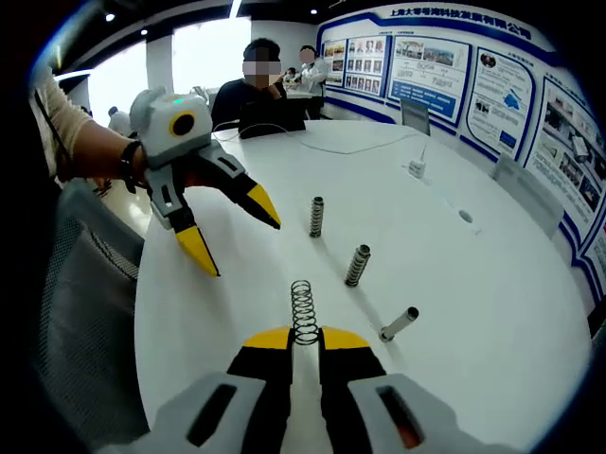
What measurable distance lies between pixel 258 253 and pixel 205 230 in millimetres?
95

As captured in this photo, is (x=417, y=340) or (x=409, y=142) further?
(x=409, y=142)

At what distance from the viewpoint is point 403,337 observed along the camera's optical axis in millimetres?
169

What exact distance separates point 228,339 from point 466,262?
0.34m

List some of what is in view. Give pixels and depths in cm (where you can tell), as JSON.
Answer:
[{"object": "spring", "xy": [303, 313]}, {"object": "bare pin", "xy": [398, 324], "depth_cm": 14.4}]

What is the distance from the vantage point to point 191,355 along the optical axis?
14.3 cm

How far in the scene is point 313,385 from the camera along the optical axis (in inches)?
5.40

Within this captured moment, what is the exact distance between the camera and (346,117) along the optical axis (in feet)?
10.41

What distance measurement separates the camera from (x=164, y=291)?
0.19 metres

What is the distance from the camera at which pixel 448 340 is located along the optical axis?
0.522ft

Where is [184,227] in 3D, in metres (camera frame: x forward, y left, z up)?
(0.147, 0.104, 0.006)

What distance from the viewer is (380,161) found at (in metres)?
0.47

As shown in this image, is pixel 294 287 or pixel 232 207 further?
pixel 232 207

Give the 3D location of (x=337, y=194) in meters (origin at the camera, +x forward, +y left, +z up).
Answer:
(0.342, -0.055, 0.070)

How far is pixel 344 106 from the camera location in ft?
10.13

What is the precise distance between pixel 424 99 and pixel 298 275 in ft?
8.39

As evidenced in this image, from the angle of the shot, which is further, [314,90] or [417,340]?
[314,90]

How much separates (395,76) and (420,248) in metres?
2.83
